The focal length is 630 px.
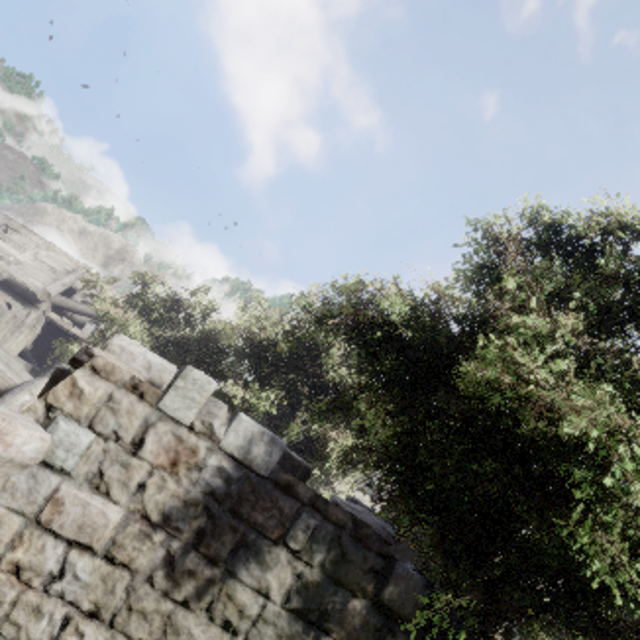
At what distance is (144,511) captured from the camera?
5084 mm

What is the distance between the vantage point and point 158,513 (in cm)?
512

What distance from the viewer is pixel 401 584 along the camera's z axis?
5.72 meters

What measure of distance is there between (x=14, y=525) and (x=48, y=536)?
0.27 m

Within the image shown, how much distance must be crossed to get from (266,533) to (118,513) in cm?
130

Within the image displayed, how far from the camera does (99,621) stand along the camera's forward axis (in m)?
4.83

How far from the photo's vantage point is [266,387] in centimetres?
1842

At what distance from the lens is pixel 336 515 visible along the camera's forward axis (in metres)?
5.69

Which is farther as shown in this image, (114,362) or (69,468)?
(114,362)

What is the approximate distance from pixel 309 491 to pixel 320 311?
9.61 ft

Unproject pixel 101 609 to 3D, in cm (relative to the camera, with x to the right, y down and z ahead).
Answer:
(-177, 233, 484)

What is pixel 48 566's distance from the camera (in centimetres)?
474

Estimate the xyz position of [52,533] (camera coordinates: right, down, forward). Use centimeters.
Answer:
(-215, 170, 479)

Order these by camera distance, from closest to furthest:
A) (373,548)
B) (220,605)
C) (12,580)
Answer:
(12,580) → (220,605) → (373,548)

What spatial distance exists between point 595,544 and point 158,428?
3473mm

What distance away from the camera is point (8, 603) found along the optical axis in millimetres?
4599

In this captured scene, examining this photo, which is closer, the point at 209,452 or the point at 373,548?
the point at 209,452

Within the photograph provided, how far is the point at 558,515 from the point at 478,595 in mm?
1070

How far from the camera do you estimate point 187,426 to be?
5.33m

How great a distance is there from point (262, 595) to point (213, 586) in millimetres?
449

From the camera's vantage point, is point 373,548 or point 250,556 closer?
point 250,556

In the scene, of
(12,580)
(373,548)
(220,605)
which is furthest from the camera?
(373,548)

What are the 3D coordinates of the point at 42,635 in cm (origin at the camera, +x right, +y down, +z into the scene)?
(-217, 245, 465)
